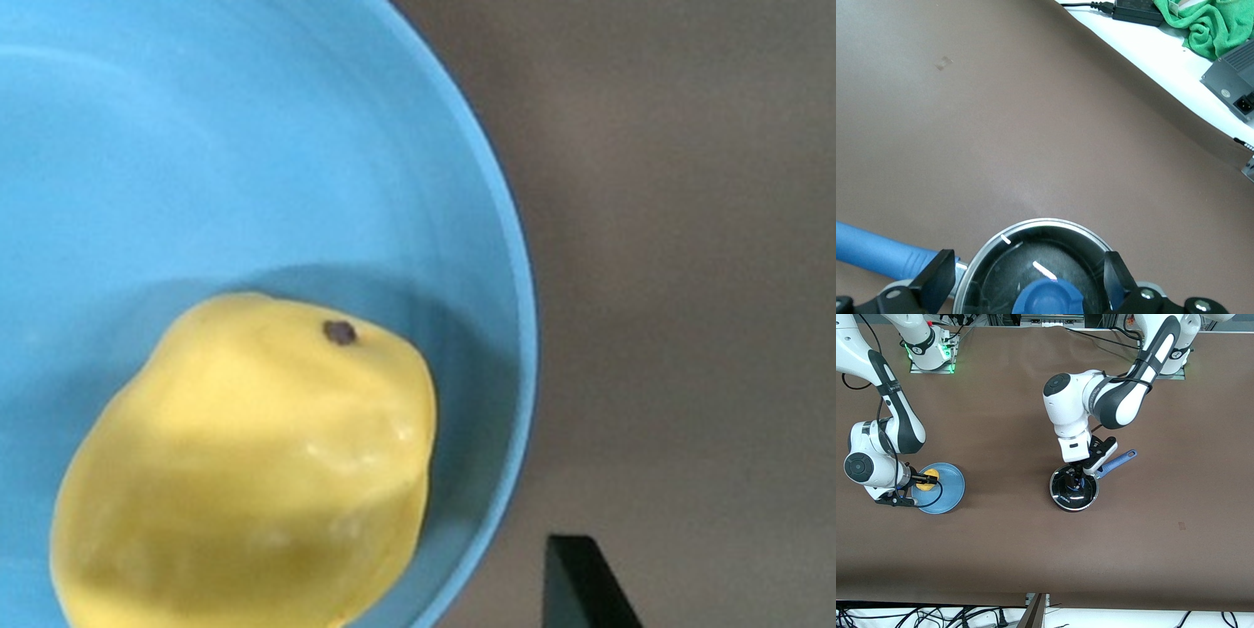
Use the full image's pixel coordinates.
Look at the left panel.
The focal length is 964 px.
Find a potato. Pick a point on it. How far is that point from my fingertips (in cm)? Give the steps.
Where the fingertips would meet: pixel (273, 554), depth: about 16.4 cm
Potato: pixel (244, 495), depth: about 15.9 cm
Forward = object depth - fingertip depth = 15.9 - 16.4 = -0.5 cm
Right of the fingertips: about -0.4 cm
Down from the fingertips: about -1.2 cm
Straight-line distance = sqrt(forward^2 + right^2 + down^2) = sqrt((-0.5)^2 + (-0.4)^2 + (-1.2)^2) = 1.4 cm
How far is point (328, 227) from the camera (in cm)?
18.8
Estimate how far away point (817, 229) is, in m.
0.20
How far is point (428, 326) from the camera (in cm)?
19.2
